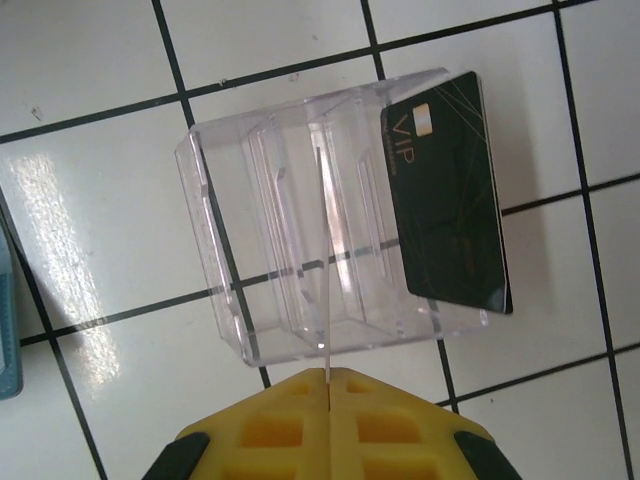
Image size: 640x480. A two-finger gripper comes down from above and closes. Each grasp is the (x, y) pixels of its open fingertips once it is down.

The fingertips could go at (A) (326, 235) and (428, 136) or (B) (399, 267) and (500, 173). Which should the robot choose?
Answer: B

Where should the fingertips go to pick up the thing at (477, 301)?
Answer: [[390, 235], [505, 157]]

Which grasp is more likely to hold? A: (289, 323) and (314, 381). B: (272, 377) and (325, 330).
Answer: A

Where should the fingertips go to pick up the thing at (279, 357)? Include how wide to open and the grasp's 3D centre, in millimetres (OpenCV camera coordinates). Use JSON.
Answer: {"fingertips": [[296, 336], [299, 371]], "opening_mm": 20, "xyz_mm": [-12, 60, 214]}

